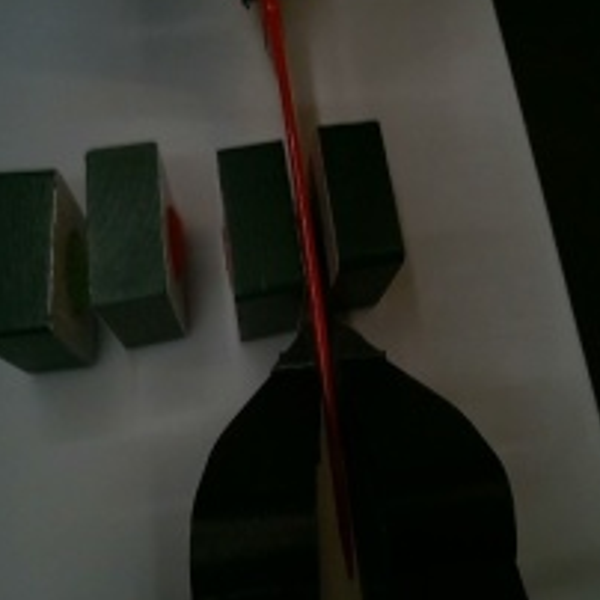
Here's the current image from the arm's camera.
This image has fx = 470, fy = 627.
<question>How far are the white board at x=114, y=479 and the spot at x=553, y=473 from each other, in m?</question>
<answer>~0.147 metres.</answer>
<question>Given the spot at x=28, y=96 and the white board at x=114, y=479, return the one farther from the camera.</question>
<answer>The spot at x=28, y=96.</answer>
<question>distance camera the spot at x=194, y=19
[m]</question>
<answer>~0.181 metres.</answer>
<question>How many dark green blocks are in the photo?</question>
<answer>There are four dark green blocks.</answer>
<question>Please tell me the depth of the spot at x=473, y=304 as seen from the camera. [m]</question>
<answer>~0.168 metres.</answer>
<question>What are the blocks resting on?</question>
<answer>A white surface</answer>
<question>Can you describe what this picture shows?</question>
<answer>A dim view from above shows a row of dark green blocks on a white surface, with a long, thin red object running between two of them and a black gripper at the bottom.</answer>
